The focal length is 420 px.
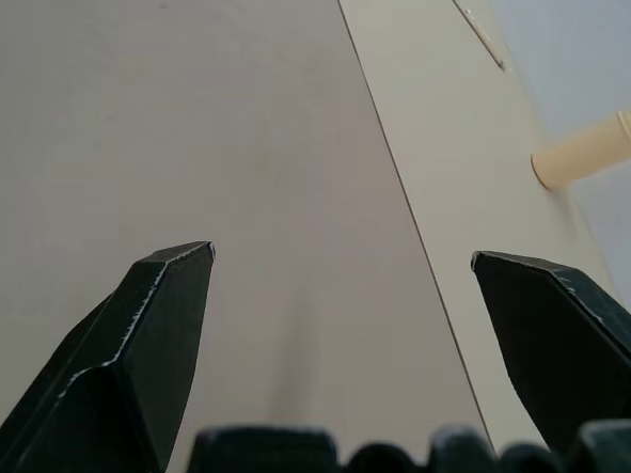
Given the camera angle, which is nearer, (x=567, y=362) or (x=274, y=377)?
(x=567, y=362)

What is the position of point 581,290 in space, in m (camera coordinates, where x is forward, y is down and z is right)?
(0.067, 0.009, 0.043)

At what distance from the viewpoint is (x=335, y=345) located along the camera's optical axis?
0.619ft

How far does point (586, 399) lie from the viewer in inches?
2.51

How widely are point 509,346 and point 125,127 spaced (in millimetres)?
154

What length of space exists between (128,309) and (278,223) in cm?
13.1

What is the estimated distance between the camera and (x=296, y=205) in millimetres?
206

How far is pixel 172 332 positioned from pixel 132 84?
0.139 m

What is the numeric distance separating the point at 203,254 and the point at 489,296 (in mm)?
65

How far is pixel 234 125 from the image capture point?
0.659 ft

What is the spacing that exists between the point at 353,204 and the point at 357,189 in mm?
12

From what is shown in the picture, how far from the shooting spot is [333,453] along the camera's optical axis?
5.2 cm

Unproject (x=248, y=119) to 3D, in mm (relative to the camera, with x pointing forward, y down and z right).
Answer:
(208, -58, -33)

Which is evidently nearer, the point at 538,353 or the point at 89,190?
the point at 538,353

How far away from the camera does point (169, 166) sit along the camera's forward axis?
0.171 m

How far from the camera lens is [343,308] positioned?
20.1 cm

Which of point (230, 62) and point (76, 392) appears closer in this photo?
point (76, 392)

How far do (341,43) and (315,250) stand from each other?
169 millimetres

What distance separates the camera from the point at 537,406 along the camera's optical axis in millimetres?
76

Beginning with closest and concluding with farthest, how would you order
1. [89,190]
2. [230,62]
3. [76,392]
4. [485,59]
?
[76,392]
[89,190]
[230,62]
[485,59]

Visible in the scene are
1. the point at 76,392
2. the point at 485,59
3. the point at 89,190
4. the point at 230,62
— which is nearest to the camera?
the point at 76,392

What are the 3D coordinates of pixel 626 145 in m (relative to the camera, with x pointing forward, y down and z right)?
(0.422, -0.093, 0.318)

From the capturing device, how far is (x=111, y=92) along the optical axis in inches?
6.59
